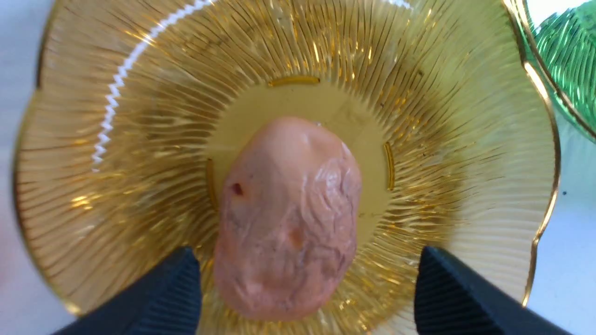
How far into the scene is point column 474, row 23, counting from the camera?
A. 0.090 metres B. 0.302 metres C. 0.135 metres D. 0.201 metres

D

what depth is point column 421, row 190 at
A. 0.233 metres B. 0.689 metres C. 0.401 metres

A

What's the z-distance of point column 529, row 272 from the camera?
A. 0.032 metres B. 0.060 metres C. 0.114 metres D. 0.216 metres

D

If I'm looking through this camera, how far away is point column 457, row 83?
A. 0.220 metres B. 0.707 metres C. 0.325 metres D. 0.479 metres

A

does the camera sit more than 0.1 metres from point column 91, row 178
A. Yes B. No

A

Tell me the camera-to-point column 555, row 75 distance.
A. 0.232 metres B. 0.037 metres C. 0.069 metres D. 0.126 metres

A

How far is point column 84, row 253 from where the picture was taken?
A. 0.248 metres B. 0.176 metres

B

